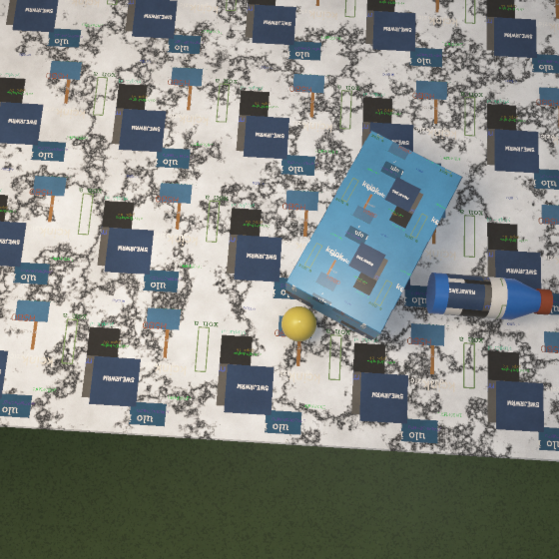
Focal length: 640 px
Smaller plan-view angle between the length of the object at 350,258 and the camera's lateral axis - 61°
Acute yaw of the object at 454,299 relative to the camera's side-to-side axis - 5°
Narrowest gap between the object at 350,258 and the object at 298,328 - 6 millimetres
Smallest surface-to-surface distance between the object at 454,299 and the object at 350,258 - 24 millimetres
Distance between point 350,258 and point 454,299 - 131 millimetres
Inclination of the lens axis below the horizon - 79°
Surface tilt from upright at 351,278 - 90°
